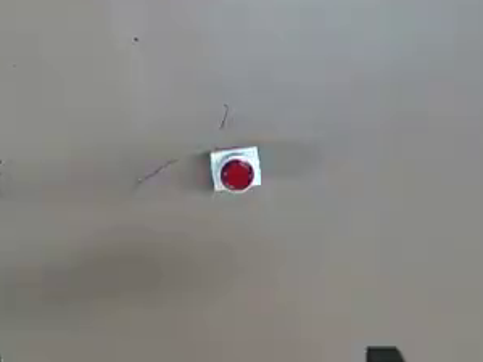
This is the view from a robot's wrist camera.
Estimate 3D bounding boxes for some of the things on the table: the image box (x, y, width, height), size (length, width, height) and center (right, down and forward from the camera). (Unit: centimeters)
white cube with red button: [209, 146, 52, 47]; [3.8, 2.8, 8.1]; [-0.4, -1.2, 49.3] cm

